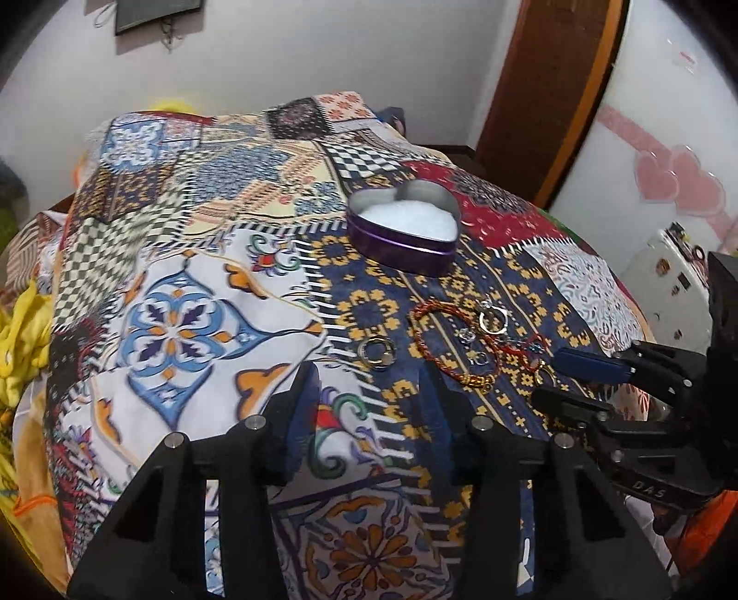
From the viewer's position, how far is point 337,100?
628 millimetres

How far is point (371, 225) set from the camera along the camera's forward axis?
20.7cm

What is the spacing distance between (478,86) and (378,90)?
2.798ft

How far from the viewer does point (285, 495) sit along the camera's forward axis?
9.3cm

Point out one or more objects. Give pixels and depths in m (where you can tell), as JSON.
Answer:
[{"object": "white cabinet", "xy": [669, 277]}, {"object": "heart-shaped purple tin", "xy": [397, 252], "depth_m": 0.212}, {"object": "patchwork bedspread", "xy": [185, 323], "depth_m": 0.138}, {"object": "red braided bracelet", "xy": [431, 305]}, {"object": "silver band ring", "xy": [375, 342]}]

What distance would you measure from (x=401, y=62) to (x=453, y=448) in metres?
1.782

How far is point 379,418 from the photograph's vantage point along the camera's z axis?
13.1 cm

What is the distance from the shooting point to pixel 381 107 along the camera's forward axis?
140.7 centimetres

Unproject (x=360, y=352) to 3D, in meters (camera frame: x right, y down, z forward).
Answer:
(-0.006, 0.034, 0.170)

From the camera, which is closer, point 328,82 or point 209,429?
point 209,429

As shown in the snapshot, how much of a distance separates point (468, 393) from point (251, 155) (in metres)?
0.344

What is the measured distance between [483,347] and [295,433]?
0.139m

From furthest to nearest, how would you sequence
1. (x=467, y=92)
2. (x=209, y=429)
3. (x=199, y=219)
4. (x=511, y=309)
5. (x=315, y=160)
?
(x=467, y=92) > (x=315, y=160) > (x=199, y=219) > (x=511, y=309) > (x=209, y=429)

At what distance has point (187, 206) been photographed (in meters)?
0.245

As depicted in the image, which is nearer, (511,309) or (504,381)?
(504,381)

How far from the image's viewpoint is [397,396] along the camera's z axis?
5.96 inches

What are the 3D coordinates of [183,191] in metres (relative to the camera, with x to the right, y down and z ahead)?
(-0.216, -0.122, 0.259)

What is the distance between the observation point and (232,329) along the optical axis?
0.155 meters
